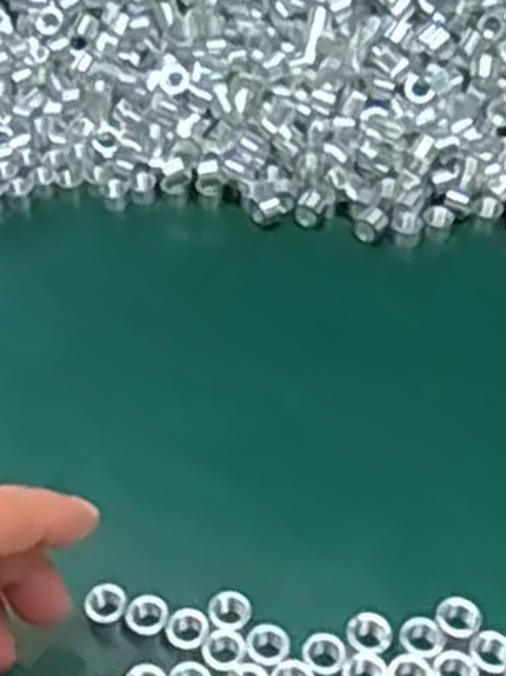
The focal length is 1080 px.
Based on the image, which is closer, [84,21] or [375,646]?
[375,646]

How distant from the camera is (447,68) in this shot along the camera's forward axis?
17.86 inches

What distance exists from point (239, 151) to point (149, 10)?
89 mm

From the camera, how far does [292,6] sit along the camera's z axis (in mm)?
472

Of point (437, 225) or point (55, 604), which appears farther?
point (437, 225)

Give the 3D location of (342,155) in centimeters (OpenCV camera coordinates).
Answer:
(3.7, -7.5, 44.5)

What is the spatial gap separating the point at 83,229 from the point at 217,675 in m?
0.209

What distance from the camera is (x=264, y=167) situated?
44.1 cm

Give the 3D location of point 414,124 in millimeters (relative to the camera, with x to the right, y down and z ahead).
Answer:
(66, -88, 447)

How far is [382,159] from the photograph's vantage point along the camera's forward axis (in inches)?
17.39

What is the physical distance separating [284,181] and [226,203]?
2.5 cm

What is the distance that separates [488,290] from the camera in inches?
16.47

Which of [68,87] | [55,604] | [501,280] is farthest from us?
[68,87]

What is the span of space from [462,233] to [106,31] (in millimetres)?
185

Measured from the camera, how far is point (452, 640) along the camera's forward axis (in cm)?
30.0

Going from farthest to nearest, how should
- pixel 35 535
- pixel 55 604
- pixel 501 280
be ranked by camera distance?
pixel 501 280 > pixel 55 604 > pixel 35 535

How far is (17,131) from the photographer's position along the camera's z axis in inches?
18.25

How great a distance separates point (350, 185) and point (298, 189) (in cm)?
2.1

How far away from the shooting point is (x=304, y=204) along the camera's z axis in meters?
0.436

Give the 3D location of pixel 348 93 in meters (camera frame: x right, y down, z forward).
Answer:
(0.040, -0.102, 0.453)

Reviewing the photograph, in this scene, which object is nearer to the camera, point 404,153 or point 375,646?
point 375,646

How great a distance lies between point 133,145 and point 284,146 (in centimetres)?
6.4

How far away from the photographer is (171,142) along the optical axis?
17.67 inches
